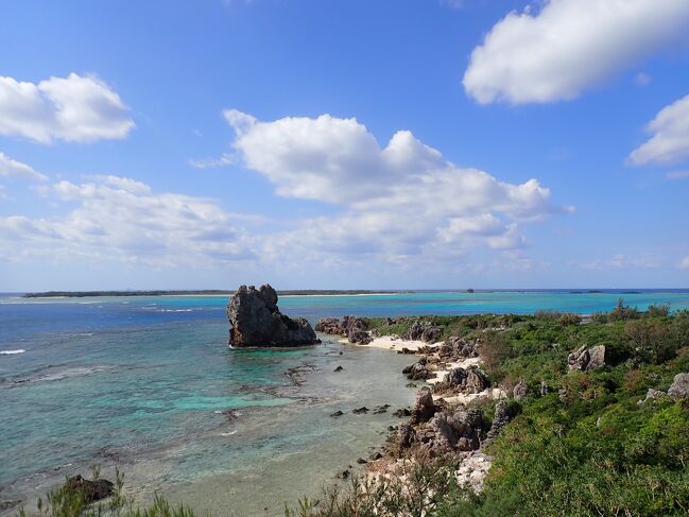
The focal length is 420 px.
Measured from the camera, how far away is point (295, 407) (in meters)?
31.8

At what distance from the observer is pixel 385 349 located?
62037 millimetres

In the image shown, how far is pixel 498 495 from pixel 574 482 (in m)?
2.02

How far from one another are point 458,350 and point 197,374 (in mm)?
29991

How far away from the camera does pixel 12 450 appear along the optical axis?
23505mm

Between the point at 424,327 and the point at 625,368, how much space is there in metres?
43.1

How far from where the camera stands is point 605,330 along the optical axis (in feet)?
131

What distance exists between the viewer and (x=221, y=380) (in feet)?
138

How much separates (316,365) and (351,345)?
18.1 meters

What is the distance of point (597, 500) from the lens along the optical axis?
9720 millimetres

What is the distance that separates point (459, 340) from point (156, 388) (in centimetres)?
3557

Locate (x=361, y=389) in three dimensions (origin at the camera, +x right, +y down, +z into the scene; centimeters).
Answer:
(149, 1154, 3723)

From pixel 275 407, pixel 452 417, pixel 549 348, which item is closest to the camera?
pixel 452 417

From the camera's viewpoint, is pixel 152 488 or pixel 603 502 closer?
pixel 603 502

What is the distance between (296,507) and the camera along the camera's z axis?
16457 mm

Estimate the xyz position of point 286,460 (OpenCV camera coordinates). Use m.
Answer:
(-2.97, 10.27, 21.49)

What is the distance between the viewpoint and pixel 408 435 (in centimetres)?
2226

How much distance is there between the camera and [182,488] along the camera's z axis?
18.6 meters

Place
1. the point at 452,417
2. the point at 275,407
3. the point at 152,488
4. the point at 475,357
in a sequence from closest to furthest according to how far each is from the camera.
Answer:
the point at 152,488
the point at 452,417
the point at 275,407
the point at 475,357

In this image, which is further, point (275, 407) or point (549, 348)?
point (549, 348)

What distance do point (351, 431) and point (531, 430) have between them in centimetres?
1073

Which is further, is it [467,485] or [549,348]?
[549,348]

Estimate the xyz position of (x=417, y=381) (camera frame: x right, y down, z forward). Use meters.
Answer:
(6.85, 11.59, 39.63)
